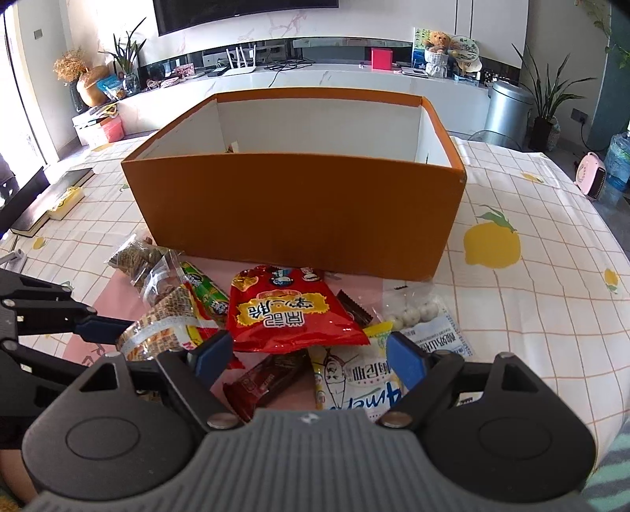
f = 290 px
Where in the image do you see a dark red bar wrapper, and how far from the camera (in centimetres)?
(261, 384), 19.2 cm

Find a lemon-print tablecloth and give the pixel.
(524, 299)

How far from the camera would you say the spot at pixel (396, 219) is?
21.8 cm

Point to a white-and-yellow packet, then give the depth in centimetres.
(354, 377), 18.6 cm

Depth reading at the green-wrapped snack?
23.7 cm

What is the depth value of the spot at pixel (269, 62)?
154.8 cm

